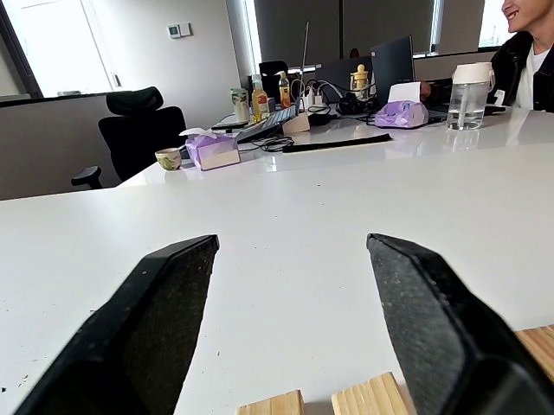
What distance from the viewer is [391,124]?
76.0 centimetres

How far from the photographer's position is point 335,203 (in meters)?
0.386

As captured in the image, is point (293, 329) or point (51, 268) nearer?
point (293, 329)

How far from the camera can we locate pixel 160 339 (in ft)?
0.201

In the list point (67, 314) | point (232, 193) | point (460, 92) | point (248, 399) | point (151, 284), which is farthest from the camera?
point (460, 92)

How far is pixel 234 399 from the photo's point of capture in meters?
0.161

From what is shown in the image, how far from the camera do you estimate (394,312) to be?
0.254 ft

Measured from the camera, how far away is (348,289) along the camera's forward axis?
0.759 ft

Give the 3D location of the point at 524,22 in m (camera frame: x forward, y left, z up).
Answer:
(0.798, -0.753, 0.637)

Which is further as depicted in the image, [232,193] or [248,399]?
[232,193]

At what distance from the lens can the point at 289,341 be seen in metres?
0.193

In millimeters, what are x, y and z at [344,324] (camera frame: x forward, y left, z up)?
(200, -46, -77)

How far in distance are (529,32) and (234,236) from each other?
3.872ft

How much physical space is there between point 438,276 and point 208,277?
2.80 inches

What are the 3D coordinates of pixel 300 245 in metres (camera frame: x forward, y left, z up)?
(0.300, -0.018, -0.024)

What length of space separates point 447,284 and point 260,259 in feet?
0.759

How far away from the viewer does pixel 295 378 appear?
0.553ft

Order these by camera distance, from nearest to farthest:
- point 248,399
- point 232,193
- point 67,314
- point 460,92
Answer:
point 248,399 < point 67,314 < point 232,193 < point 460,92

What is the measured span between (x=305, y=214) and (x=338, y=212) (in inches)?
1.78

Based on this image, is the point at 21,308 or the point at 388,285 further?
the point at 21,308

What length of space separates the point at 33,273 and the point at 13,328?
9.8 centimetres

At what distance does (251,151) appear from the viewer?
0.737 m

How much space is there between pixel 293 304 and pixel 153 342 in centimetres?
17.3
